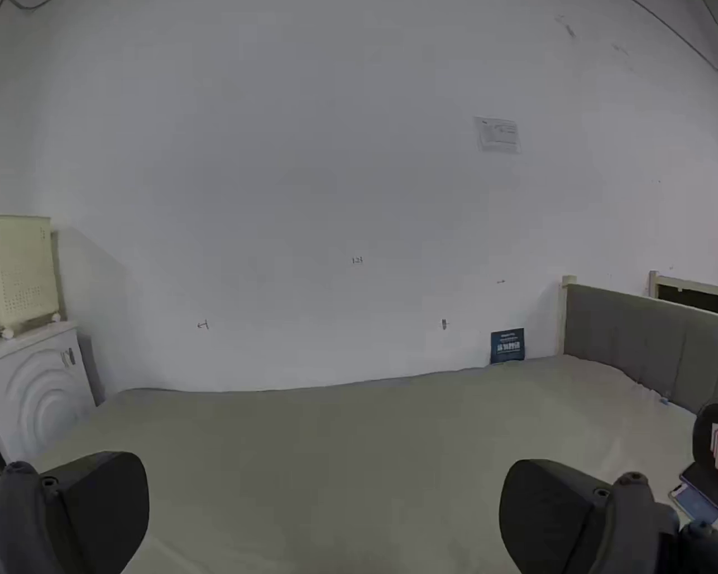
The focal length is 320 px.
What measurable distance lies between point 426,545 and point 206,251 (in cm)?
117.2

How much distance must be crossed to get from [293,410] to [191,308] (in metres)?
0.591

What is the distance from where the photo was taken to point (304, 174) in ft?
3.780

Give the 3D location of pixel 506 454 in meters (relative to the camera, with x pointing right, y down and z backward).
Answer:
(0.358, 0.387, -0.632)

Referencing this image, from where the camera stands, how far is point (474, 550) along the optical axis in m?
0.382

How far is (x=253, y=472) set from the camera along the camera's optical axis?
62.5 cm

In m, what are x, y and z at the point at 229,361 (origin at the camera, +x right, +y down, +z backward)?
(-0.521, 0.299, -1.177)

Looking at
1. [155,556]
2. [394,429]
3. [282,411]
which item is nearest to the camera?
[155,556]

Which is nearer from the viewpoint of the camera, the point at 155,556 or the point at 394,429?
the point at 155,556

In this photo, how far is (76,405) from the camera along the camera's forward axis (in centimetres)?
88.0

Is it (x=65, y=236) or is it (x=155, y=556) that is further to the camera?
(x=65, y=236)

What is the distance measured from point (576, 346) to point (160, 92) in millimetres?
2095

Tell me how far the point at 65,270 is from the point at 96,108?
0.803 metres

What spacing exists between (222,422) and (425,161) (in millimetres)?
1199

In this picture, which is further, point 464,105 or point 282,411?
point 464,105

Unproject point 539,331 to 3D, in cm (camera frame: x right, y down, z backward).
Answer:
(83.1, 18.7, -130.6)

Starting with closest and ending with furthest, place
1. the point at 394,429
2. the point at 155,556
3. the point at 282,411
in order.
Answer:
1. the point at 155,556
2. the point at 394,429
3. the point at 282,411

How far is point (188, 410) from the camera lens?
942 mm

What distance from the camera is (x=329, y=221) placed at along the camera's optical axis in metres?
1.177

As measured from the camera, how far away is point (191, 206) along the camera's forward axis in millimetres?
1111

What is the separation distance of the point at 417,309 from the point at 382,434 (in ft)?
1.869

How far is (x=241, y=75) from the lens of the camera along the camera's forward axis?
42.64 inches

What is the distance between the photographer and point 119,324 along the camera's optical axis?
111.2 cm
